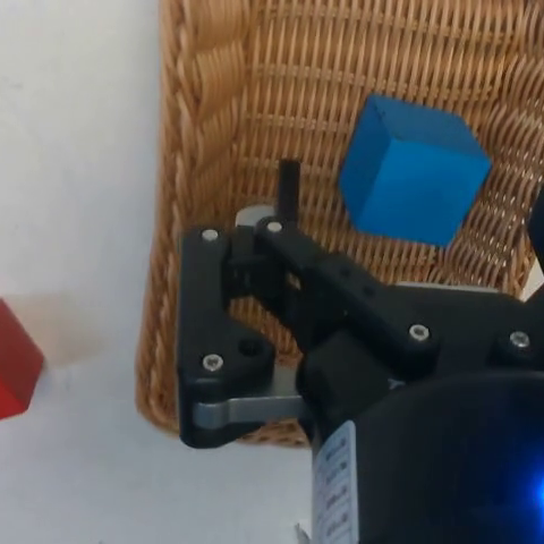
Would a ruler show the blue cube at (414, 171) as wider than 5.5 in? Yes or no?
no
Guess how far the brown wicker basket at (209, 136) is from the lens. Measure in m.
I'd estimate 0.311 m.
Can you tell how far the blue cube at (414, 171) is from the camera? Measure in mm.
Somewhere near 308 mm.
